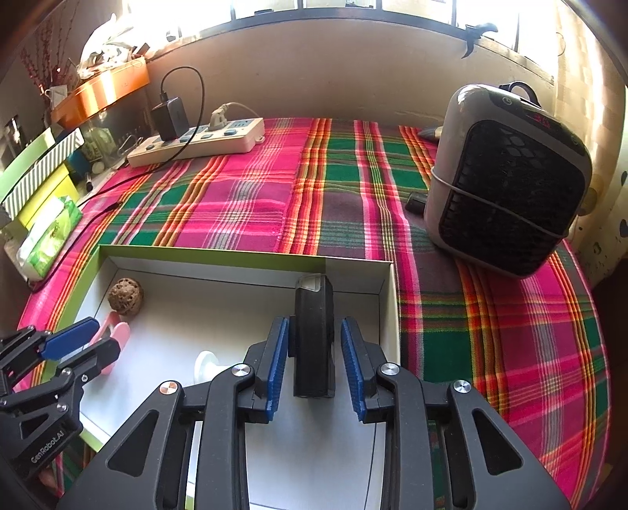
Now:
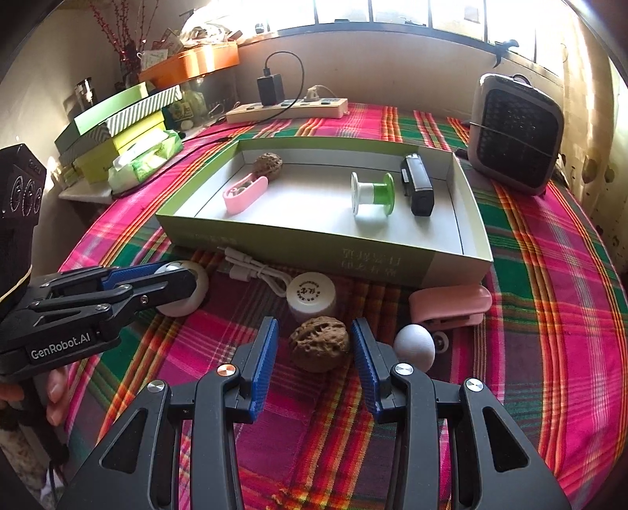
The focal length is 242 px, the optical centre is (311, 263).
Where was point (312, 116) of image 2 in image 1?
[214, 153]
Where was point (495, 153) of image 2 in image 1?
[470, 229]
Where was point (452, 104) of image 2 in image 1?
[406, 105]
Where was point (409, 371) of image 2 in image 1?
on the gripper
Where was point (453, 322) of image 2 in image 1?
out of view
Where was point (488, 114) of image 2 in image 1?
[466, 165]
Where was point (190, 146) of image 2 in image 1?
[89, 211]
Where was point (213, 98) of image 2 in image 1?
[122, 130]
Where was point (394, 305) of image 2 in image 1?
out of view
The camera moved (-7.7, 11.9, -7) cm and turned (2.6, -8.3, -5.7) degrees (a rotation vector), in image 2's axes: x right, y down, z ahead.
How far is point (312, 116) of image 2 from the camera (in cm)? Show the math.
Same point in image 1: (214, 153)
Lens distortion: too large to triangulate
Estimated depth ≈ 38.9 cm
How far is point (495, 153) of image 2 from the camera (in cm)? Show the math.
Same point in image 1: (470, 229)
Lens distortion: too large to triangulate
Estimated depth ≈ 19.5 cm
